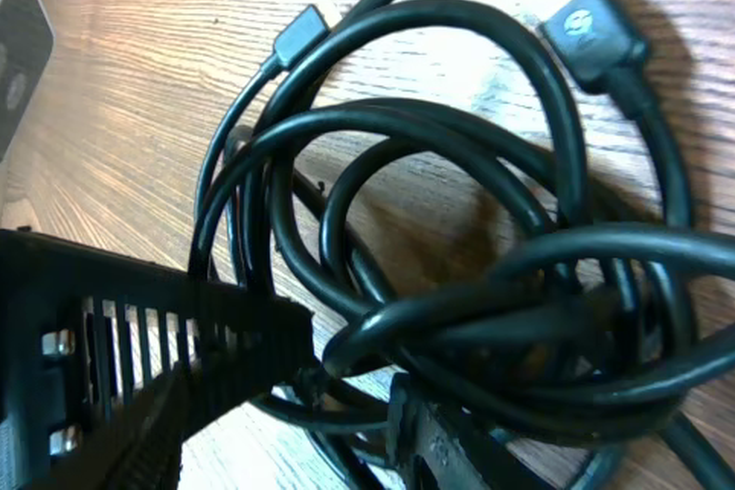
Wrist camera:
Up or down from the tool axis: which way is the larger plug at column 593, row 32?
Shift up.
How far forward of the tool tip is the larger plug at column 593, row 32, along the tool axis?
Looks like 3.8 centimetres.
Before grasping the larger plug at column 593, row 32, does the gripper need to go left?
No
